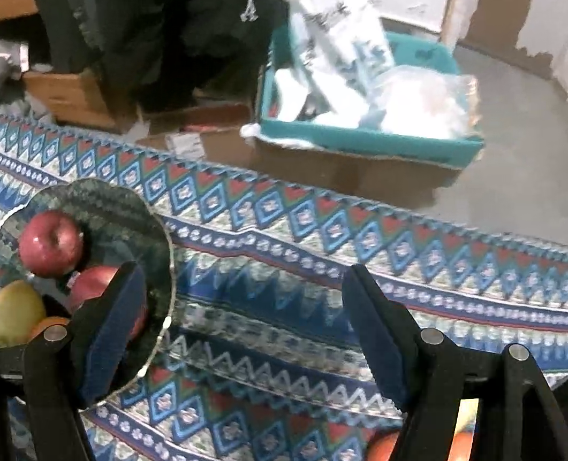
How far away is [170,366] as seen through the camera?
0.268m

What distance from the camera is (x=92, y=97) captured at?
2.350ft

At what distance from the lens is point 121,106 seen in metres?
0.790

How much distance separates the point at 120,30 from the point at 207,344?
0.477 m

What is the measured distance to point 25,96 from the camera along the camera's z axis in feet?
2.343

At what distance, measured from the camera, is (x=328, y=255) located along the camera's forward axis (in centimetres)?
32.0

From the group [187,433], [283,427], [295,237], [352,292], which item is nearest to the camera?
[352,292]

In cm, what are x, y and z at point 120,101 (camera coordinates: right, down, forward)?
(-44.6, -34.9, 77.8)

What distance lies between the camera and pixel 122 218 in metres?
0.330

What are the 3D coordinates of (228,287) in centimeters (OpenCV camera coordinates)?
(-4.7, 5.1, 28.5)

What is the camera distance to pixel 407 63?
0.569 m

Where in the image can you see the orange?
(48, 323)

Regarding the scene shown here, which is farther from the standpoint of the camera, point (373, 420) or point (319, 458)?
point (373, 420)

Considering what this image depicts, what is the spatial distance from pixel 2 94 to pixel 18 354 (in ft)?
3.294

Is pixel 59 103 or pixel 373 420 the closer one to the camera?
pixel 373 420

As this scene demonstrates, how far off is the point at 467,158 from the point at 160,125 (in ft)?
2.176

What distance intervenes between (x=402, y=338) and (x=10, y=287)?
1.136ft

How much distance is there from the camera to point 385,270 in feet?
1.051
